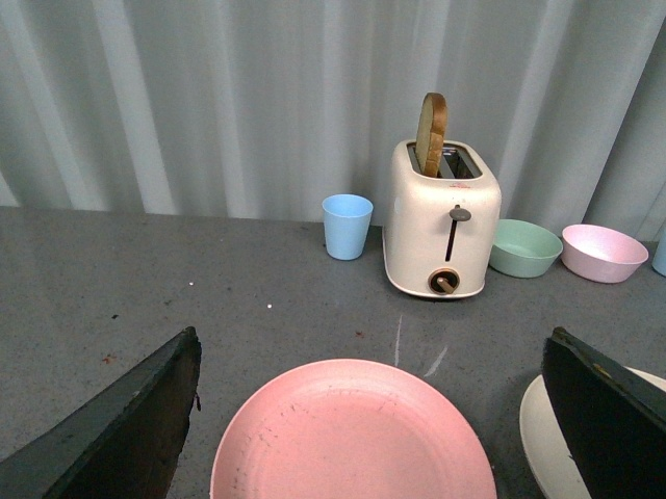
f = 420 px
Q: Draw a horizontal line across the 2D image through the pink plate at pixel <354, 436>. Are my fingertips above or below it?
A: Above
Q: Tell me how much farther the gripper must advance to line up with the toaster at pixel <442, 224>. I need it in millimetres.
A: 380 millimetres
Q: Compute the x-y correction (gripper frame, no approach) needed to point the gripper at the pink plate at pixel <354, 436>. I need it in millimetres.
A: Right 12 millimetres; down 279 millimetres
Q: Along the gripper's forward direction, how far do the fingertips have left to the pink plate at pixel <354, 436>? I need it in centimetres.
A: 18.0 centimetres
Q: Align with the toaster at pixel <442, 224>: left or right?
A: Right
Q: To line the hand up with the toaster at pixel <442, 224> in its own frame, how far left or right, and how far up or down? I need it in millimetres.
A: Right 126 millimetres; down 150 millimetres
